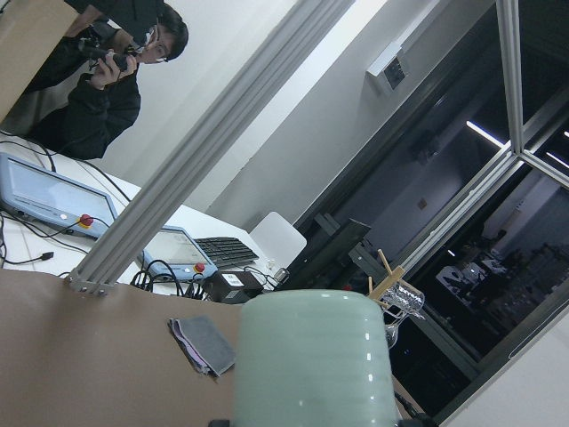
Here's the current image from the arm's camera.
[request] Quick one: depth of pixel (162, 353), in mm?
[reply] Depth: 683 mm.
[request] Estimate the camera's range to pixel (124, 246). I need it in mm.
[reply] I'd estimate 646 mm.
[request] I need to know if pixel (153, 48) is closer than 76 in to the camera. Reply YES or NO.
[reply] YES
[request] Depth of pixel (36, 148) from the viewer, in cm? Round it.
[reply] 116 cm or so.
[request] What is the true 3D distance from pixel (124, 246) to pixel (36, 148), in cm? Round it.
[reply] 73 cm or so.
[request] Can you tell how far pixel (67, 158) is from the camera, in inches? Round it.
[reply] It's about 50 in away.
